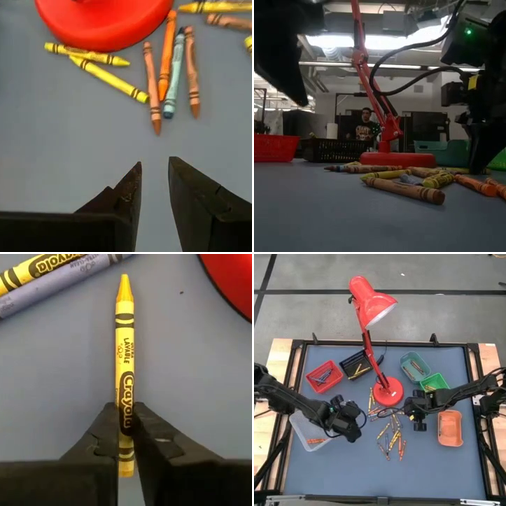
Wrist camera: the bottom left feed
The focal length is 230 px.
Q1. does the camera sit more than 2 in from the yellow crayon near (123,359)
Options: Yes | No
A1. Yes

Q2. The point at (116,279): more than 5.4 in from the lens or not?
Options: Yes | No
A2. No

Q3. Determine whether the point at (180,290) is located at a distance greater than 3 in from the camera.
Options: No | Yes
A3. Yes

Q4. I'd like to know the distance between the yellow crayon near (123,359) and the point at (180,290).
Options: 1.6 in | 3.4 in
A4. 1.6 in

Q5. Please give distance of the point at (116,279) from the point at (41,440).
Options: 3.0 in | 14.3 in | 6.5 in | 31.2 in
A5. 3.0 in

